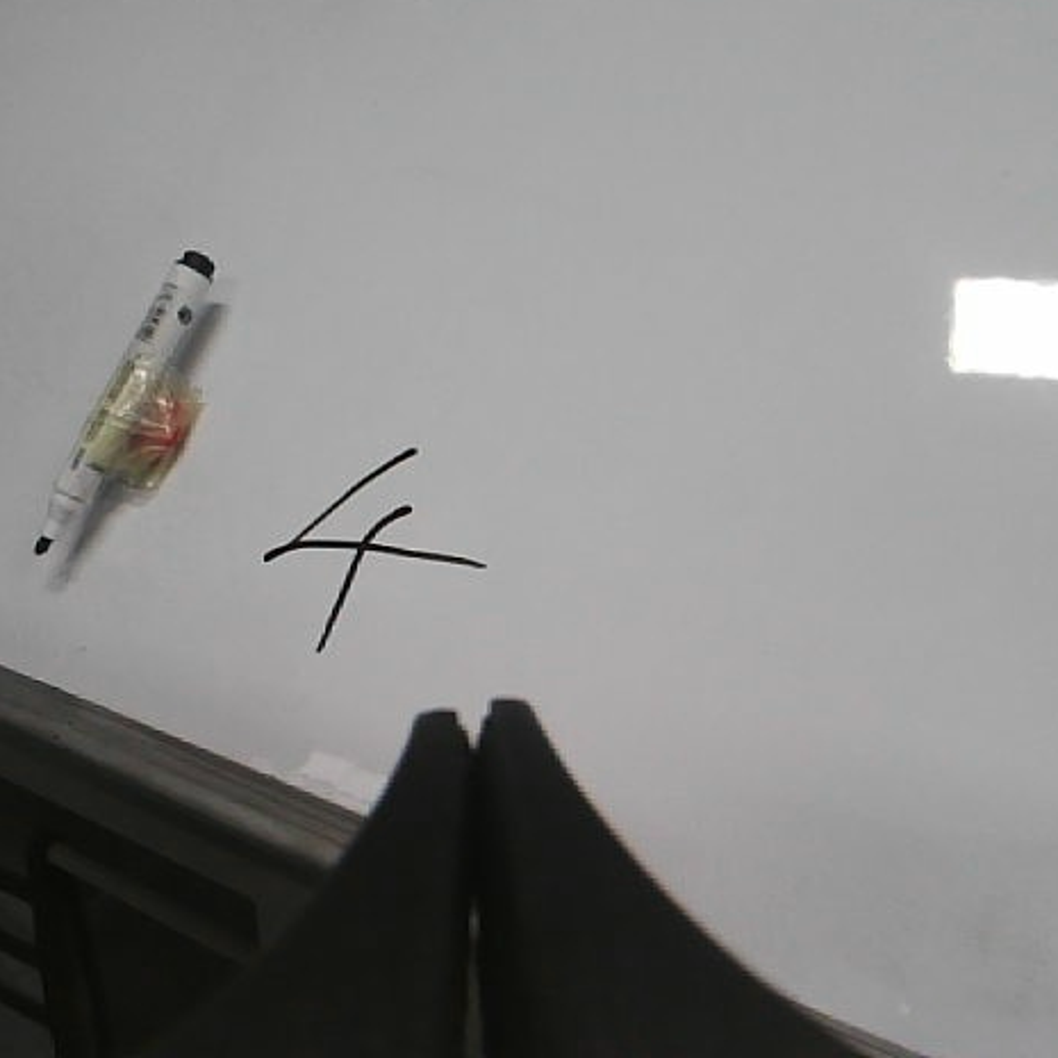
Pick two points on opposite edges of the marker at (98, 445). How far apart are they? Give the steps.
Real size ≈ 13.2 cm
Opposite edges: (38, 554), (204, 256)
Apparent size = √((204 - 38)² + (554 - 256)²) = 341 px
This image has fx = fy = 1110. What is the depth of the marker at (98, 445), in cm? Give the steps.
Depth = focal length · real size / apparent size = 1110 · 13.2 / 341 = 43.0 cm
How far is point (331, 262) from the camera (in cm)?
43.8
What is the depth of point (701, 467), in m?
0.335
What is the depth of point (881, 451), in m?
0.312
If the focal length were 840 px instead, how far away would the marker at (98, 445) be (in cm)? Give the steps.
Depth = focal length · real size / apparent size = 840 · 13.2 / 341 = 32.5 cm
